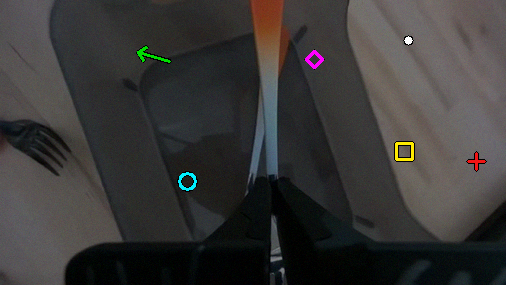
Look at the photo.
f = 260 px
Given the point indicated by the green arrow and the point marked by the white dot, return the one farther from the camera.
point marked by the white dot
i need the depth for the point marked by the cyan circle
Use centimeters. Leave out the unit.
18.4
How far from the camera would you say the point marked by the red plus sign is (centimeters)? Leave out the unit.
21.9
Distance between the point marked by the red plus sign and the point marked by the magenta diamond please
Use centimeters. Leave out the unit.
16.7
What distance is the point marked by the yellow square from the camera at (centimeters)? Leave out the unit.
20.9
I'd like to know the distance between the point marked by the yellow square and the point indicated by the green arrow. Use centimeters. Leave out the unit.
22.0
